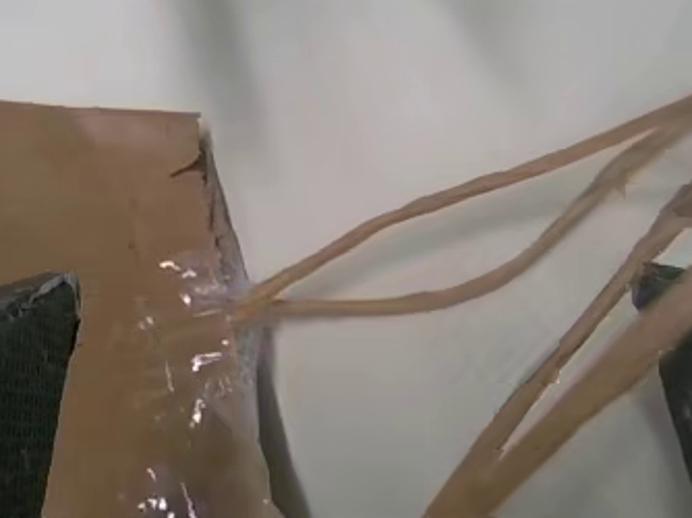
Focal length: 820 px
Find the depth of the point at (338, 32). 0.217 m
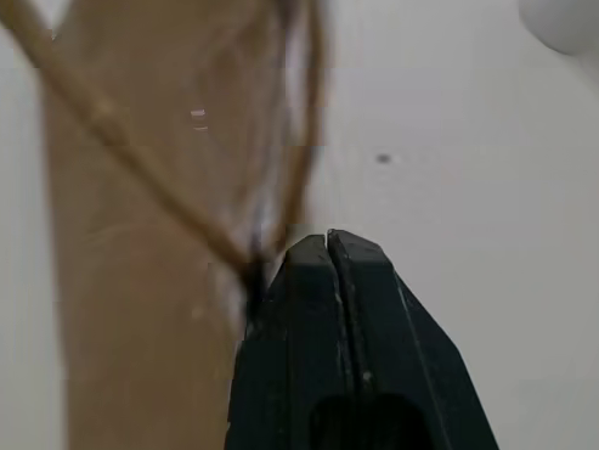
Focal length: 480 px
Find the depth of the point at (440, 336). 0.068 m
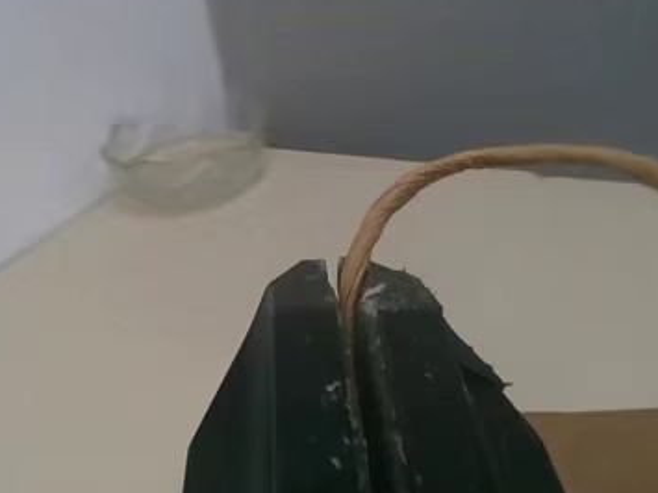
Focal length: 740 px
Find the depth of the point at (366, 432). 0.071 m
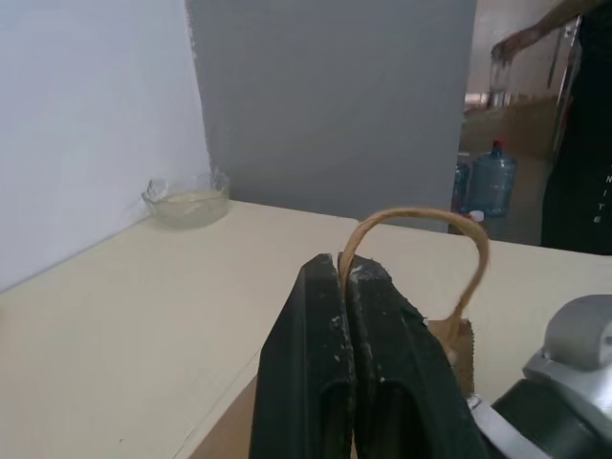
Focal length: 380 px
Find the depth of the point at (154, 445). 0.326 m
